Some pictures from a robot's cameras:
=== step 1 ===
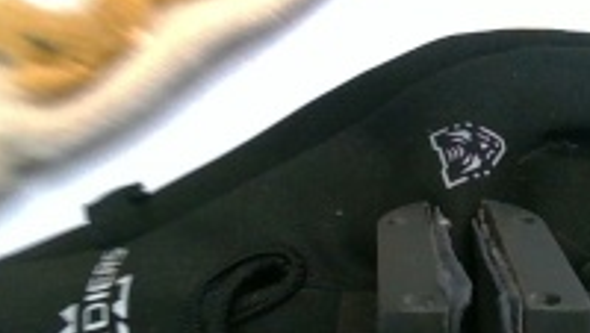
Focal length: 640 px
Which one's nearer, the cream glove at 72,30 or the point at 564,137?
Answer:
point at 564,137
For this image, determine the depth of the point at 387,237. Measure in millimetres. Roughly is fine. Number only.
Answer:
96
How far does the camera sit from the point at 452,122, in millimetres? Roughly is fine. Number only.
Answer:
125
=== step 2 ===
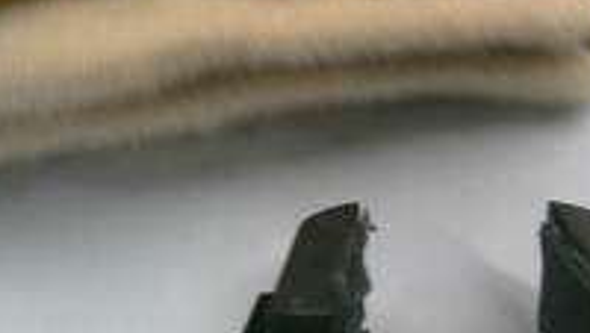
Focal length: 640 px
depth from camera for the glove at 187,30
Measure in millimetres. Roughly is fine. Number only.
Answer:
120
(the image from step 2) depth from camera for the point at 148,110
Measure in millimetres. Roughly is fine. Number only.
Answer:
129
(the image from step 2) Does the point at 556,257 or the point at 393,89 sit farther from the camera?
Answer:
point at 393,89
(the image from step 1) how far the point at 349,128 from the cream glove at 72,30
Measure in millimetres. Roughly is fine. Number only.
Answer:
83
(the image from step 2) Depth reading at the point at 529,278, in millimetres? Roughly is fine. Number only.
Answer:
115
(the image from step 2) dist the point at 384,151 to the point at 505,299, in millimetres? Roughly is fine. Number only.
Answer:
42
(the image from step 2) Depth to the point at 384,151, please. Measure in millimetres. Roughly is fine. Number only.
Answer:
137
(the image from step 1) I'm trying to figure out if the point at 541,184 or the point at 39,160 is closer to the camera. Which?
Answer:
point at 541,184
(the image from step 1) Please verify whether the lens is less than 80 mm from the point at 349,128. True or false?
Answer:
False.
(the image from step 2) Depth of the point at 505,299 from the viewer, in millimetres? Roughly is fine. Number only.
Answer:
113
